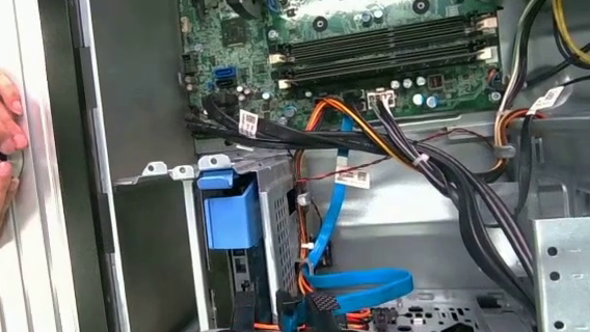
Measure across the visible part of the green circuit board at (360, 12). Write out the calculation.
Real span ≈ 24.5 cm
Endpoints: (180, 12), (494, 12)
Span in pixels = 494 − 180 = 314 px
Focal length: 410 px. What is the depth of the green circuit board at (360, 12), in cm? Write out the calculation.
Depth = focal length × real span / span in pixels = 410 × 24.5 / 314 = 32.0 cm
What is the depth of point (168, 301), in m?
0.292
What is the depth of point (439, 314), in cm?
30.7
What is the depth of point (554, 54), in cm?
28.9
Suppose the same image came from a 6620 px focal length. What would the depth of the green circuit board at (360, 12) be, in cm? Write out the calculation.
Depth = focal length × real span / span in pixels = 6620 × 24.5 / 314 = 516.5 cm
